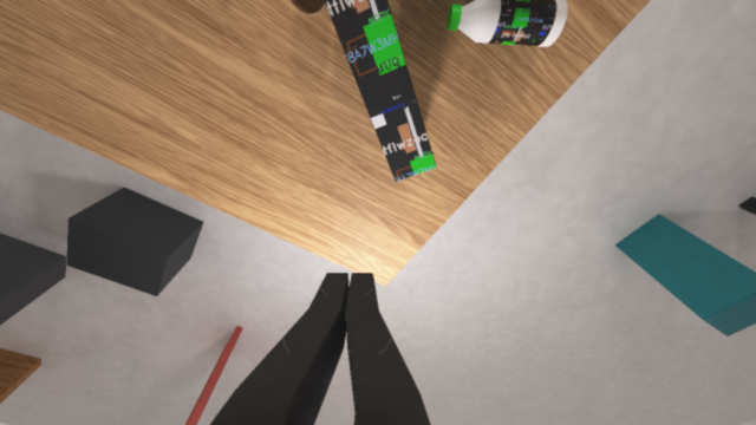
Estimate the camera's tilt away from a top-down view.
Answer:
32 degrees
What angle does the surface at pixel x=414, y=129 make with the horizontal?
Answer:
0 degrees
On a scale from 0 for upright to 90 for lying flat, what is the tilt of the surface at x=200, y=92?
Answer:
90 degrees
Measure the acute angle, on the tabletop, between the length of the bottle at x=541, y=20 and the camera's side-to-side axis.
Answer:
3 degrees
